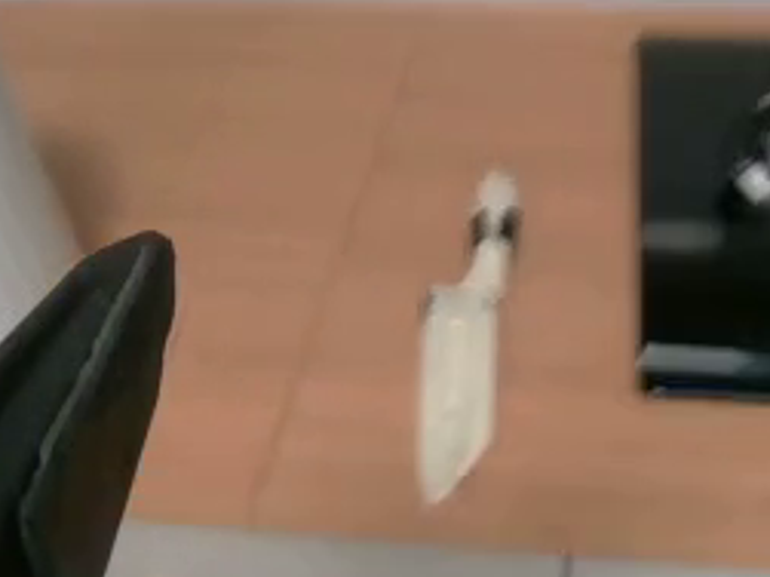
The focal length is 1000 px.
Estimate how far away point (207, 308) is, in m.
0.61
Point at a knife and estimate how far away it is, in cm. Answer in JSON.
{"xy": [464, 339], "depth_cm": 56.4}
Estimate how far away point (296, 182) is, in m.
0.71
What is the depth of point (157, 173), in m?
0.72
